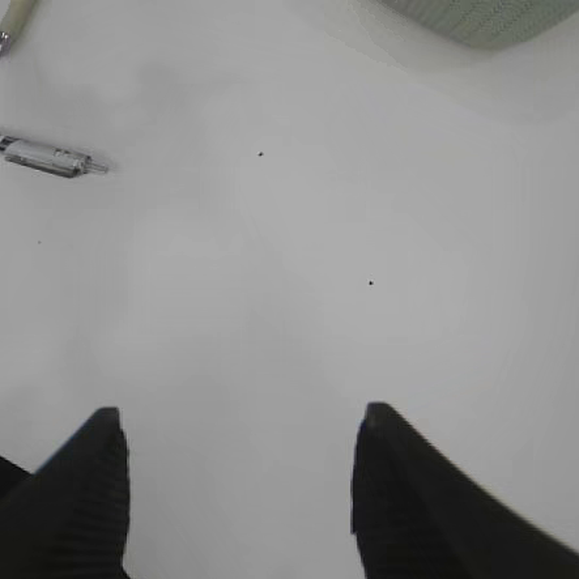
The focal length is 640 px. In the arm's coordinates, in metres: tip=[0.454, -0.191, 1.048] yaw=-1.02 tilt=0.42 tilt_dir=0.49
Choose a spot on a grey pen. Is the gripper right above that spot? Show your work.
Grey pen: at (62, 162)
Where the gripper would land: (216, 330)
Offset right in the picture ≈ -0.092 m
Offset up in the picture ≈ 0.101 m
Picture right, in the arm's axes = (cos(yaw), sin(yaw)) = (cos(-1.02), sin(-1.02)) = (0.523, -0.852)
Picture up, in the arm's axes = (-sin(yaw), cos(yaw)) = (0.852, 0.523)
Move = offset right × picture right + offset up × picture up = -0.092 × (0.523, -0.852) + 0.101 × (0.852, 0.523) = (0.038, 0.131) m
Target = tip + move = (0.454, -0.191) + (0.038, 0.131) = (0.492, -0.060) m
Distance to move = √(0.038² + 0.131²) = 0.136 m
Lined up (within 0.02 m)? 0.136 ≥ 0.02, so no
